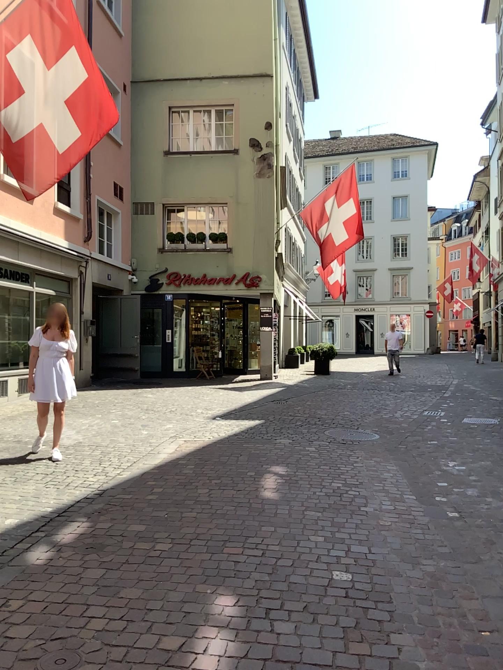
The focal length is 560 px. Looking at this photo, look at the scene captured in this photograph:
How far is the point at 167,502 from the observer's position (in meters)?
4.34

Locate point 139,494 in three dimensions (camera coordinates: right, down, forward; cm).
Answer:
(-92, 131, 453)

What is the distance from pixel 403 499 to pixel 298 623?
211 centimetres

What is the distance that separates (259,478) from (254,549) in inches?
56.9

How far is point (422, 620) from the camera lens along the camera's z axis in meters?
2.66

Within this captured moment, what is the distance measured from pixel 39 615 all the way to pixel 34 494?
200cm

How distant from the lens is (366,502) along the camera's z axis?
4.37m

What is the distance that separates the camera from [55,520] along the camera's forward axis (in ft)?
13.1

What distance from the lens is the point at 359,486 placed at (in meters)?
4.73

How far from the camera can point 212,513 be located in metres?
4.11

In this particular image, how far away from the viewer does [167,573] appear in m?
3.12

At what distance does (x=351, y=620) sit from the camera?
2635mm

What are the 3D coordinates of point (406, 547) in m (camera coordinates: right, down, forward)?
(0.98, 1.36, 3.56)

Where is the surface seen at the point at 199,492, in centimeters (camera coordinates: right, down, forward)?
(-44, 131, 458)

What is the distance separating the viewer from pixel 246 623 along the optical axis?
8.50ft
